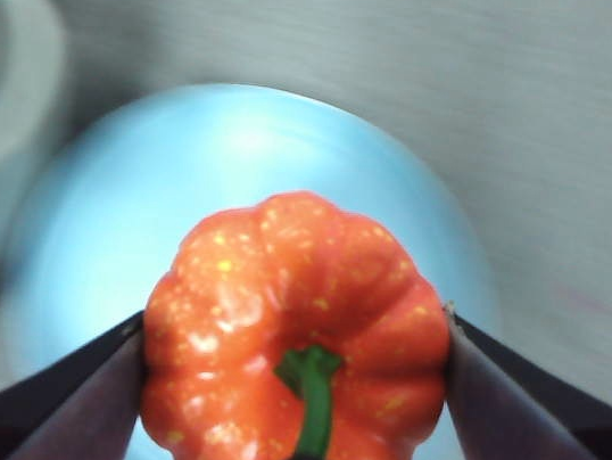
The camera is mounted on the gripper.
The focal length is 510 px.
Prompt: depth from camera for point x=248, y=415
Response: ~10.6 centimeters

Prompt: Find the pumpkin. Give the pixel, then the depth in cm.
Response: x=297, y=341, 11.0 centimeters

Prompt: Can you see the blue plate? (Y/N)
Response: Y

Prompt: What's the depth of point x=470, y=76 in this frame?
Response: ~29.4 centimeters

